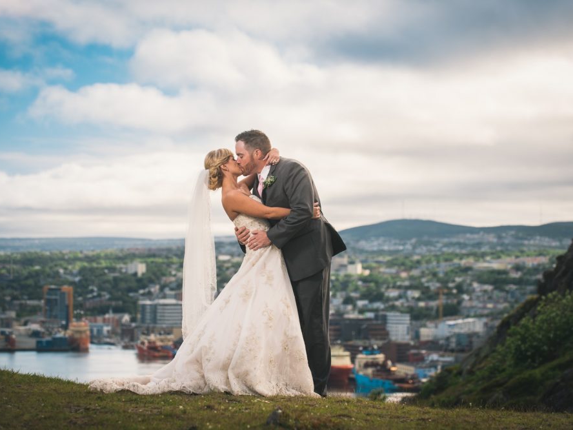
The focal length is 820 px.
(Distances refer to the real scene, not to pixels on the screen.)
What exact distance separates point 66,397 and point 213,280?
2015 mm

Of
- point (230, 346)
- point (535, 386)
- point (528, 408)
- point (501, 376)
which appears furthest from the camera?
point (501, 376)

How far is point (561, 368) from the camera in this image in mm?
16990

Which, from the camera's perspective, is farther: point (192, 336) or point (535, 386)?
point (535, 386)

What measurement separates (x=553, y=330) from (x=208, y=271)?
14.0 meters

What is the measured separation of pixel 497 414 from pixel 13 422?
4000 mm

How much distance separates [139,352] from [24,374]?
7146cm

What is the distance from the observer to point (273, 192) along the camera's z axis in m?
7.81

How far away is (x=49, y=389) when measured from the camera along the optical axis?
7.44 metres

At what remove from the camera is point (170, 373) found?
24.7 ft

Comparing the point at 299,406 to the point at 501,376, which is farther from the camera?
the point at 501,376

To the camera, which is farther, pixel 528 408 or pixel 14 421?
pixel 528 408

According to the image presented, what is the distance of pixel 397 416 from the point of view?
6697mm

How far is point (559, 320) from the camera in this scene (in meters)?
20.0

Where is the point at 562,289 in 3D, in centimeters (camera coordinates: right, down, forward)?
(845, 228, 2502)

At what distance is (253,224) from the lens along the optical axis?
25.7 feet

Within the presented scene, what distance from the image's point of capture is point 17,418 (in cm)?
612

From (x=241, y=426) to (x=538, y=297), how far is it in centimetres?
2252

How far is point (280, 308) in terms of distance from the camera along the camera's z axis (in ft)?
24.6

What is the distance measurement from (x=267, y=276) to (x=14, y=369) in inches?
162

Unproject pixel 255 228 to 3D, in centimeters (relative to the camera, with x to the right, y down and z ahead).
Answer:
(-30, 13, 784)

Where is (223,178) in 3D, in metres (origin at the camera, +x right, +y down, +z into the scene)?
(-0.61, -0.35, 7.93)

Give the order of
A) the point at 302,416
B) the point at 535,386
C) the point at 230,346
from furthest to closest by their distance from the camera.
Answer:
the point at 535,386
the point at 230,346
the point at 302,416
